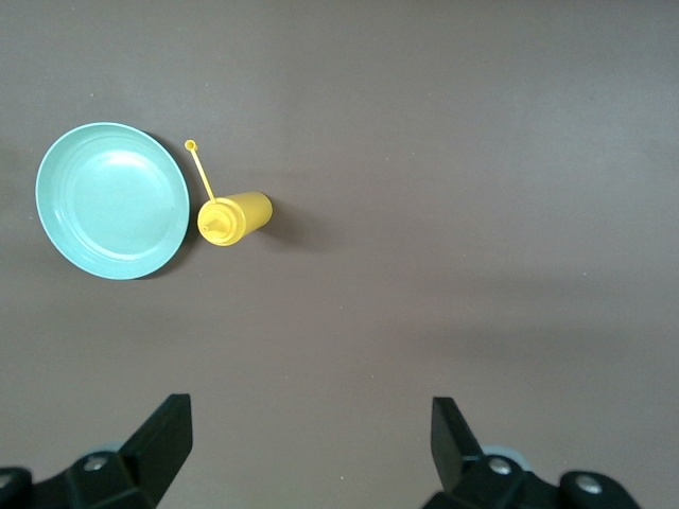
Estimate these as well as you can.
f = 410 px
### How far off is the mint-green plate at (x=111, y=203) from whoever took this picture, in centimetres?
It's 53.4cm away.

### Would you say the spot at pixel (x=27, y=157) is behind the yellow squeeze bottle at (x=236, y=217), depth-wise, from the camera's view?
yes

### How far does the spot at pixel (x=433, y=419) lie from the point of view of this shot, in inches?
5.7in from the camera.

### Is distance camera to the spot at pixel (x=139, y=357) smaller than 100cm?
yes

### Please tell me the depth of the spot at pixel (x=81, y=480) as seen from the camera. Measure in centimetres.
Looks like 9.9cm.

